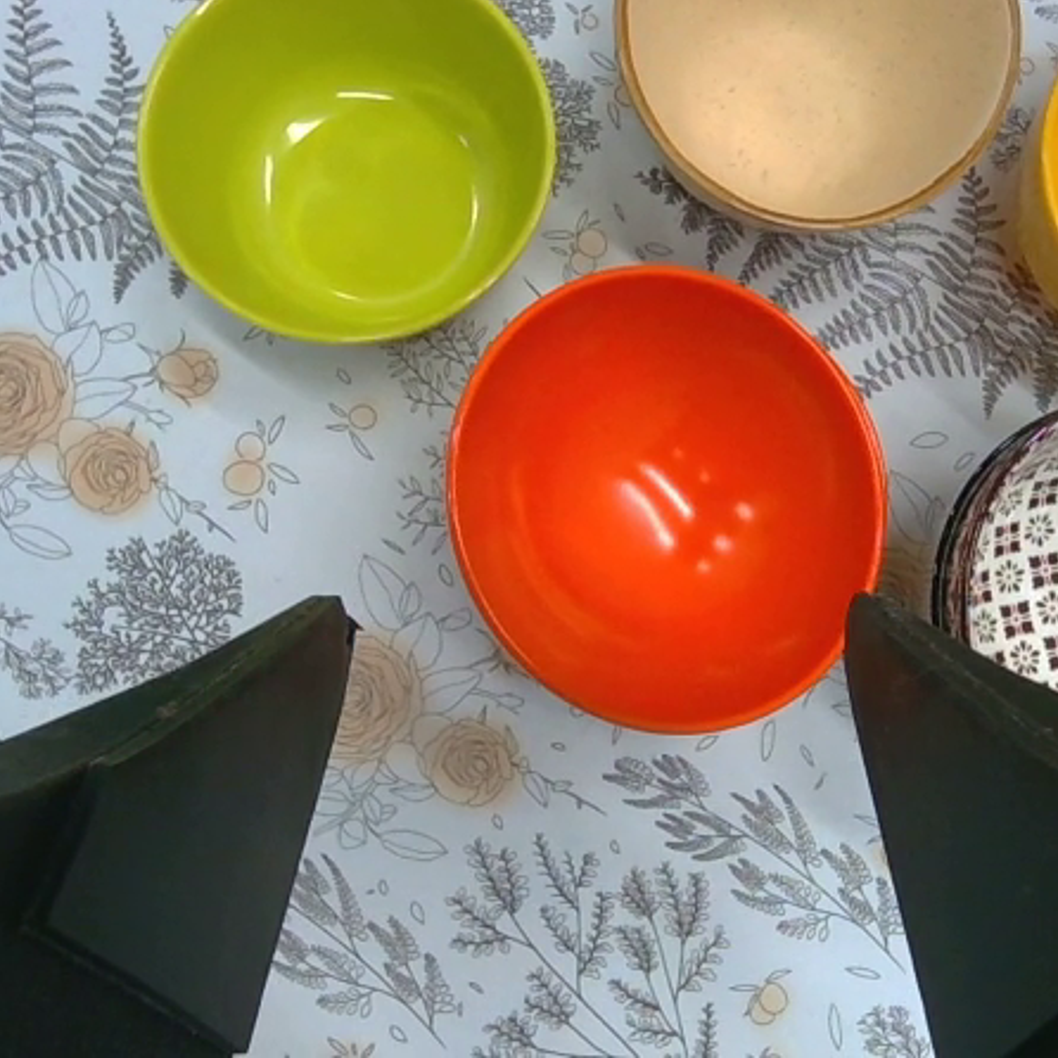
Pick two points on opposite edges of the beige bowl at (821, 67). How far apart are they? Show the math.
Physical span ≈ 10.6 cm
Edge pixels: (625, 74), (1016, 74)
Apparent span = 1016 - 625 = 391 px
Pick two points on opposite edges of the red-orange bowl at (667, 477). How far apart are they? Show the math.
Physical span ≈ 11.0 cm
Edge pixels: (560, 694), (767, 304)
Apparent span = √((767 - 560)² + (694 - 304)²) = 442 px
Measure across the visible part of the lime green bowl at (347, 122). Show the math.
Physical span ≈ 11.2 cm
Edge pixels: (138, 144), (553, 144)
Apparent span = 553 - 138 = 415 px
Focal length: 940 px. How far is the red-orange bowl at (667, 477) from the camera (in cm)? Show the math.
Distance from the camera = focal length × physical span / apparent span = 940 × 11.0 / 442 = 23.4 cm
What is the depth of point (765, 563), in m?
0.25
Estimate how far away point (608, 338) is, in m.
0.24
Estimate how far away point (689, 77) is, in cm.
29.7
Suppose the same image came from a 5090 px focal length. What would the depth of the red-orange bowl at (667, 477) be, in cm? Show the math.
Distance from the camera = focal length × physical span / apparent span = 5090 × 11.0 / 442 = 126.7 cm
